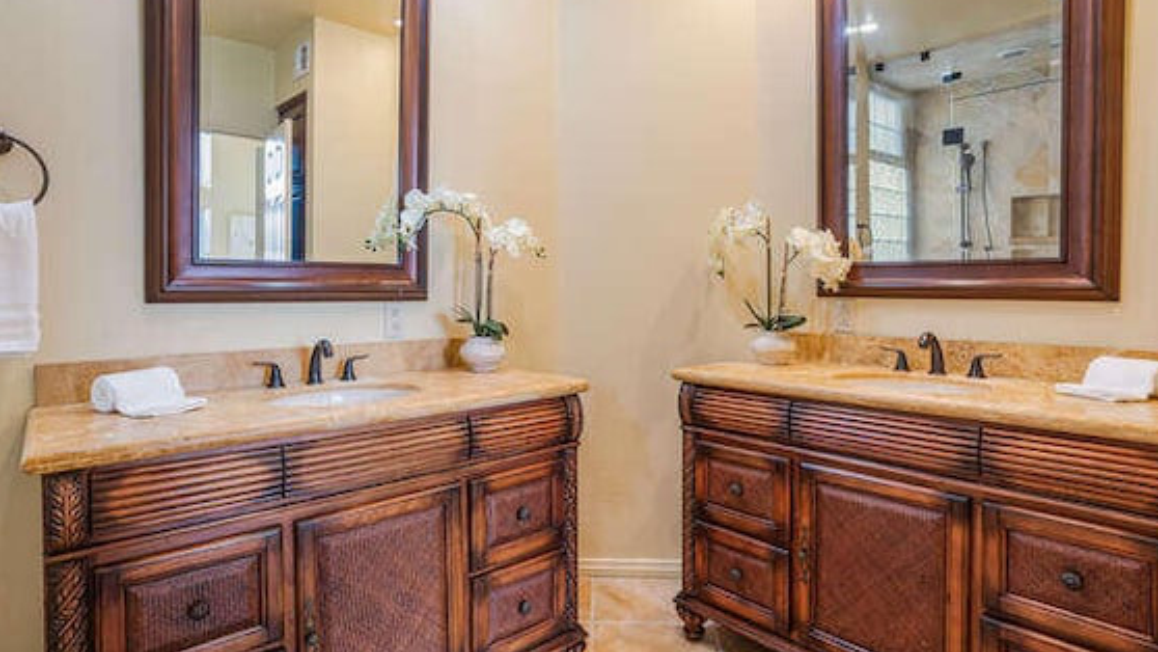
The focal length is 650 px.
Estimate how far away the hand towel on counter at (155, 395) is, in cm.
151.1
